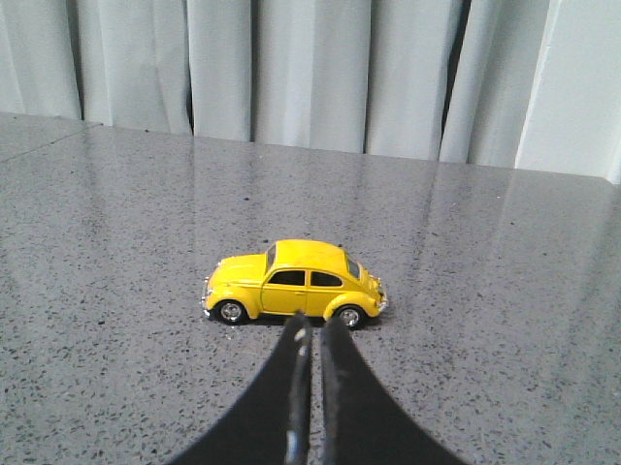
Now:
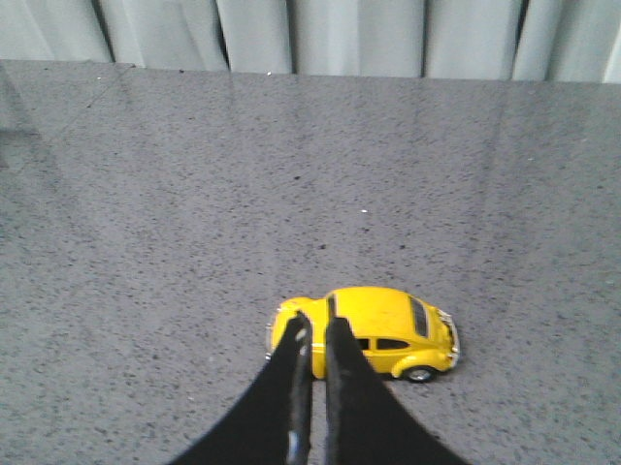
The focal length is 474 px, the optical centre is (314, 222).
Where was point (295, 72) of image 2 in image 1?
[253, 141]
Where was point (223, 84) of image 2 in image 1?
[185, 141]
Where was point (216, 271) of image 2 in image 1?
[158, 250]
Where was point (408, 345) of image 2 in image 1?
[341, 283]
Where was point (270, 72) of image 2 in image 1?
[229, 138]
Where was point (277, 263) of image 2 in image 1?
[219, 248]
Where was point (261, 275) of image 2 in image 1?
[203, 255]
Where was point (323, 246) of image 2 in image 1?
[266, 241]
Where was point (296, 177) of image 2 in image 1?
[246, 198]
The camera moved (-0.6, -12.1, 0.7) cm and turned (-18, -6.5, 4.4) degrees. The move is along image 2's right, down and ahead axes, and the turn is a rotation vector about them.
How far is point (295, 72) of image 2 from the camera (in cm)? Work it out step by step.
In image 1: (253, 141)
Lens distortion: small
With the camera's turn undone = (253, 141) rotated by (18, 6.5, -4.4) degrees = (291, -22)
Shift in y = -22 - 72 = -94 px
Pixels from centre = -22 - 222 = -244 px
Depth = (focal length * move down - pixels from centre * move ahead) / shift = (474 * (-12.1) - (-244) * 0.7) / (-94) = (-5735.4 - (-170.8)) / (-94) = -5564.6 / (-94) = 59.2 cm
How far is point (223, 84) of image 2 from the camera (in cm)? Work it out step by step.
In image 1: (185, 141)
Lens distortion: small
With the camera's turn undone = (185, 141) rotated by (18, 6.5, -4.4) degrees = (219, -13)
Shift in y = -13 - 84 = -97 px
Pixels from centre = -13 - 222 = -235 px
Depth = (focal length * move down - pixels from centre * move ahead) / shift = (474 * (-12.1) - (-235) * 0.7) / (-97) = (-5735.4 - (-164.5)) / (-97) = -5570.9 / (-97) = 57.4 cm
